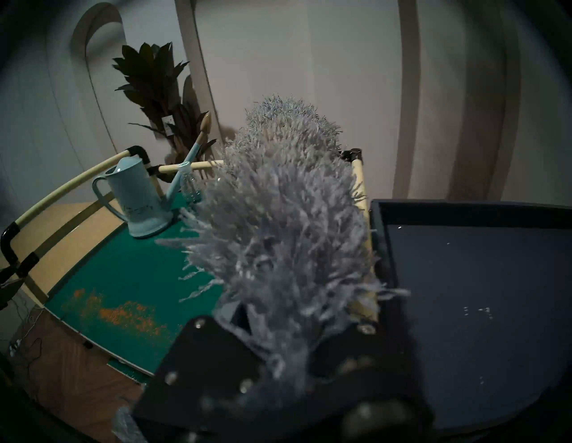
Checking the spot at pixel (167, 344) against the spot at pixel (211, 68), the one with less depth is the spot at pixel (167, 344).
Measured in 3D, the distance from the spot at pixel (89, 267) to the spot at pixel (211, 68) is 1.554 metres.
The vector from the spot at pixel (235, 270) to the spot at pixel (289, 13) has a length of 1.707 metres.
